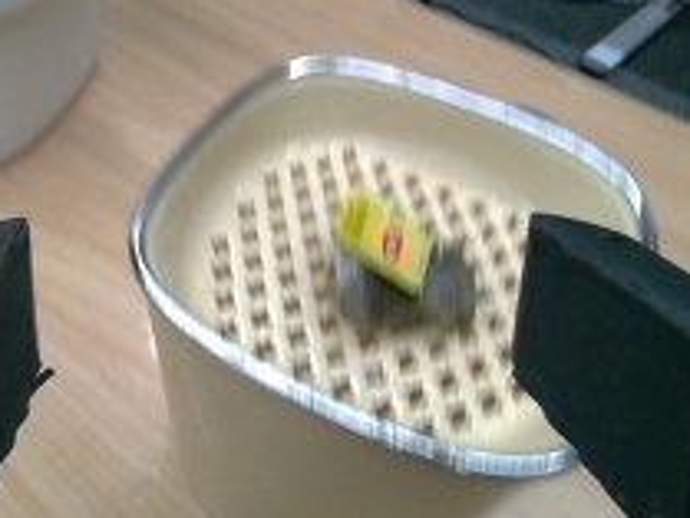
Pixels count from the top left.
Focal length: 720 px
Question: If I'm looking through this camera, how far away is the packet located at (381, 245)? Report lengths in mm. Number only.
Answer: 225

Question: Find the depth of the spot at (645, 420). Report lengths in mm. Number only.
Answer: 83

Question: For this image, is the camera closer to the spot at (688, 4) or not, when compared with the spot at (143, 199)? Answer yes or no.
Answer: no

